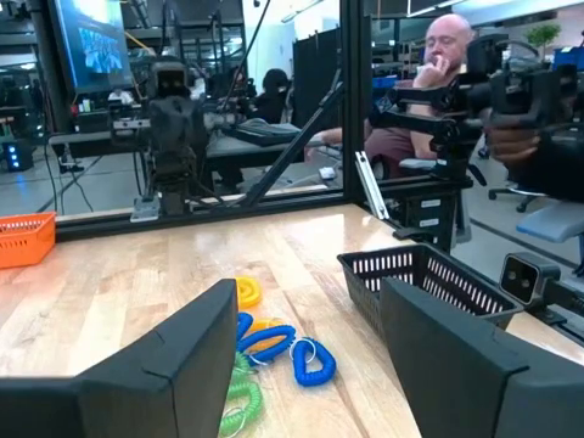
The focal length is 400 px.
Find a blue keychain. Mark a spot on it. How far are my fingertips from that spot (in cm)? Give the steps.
Where the fingertips would meet: pixel (305, 292), depth: about 11.0 cm
Blue keychain: pixel (309, 378), depth: about 33.0 cm
Ahead = object depth - fingertip depth = 33.0 - 11.0 = 22.0 cm
Right of the fingertips: about 2.4 cm
Down from the fingertips: about 11.2 cm
Distance = sqrt(ahead^2 + right^2 + down^2) = sqrt(22.0^2 + 2.4^2 + 11.2^2) = 24.8 cm
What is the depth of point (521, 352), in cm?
6.4
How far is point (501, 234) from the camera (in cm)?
272.4
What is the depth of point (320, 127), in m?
0.75
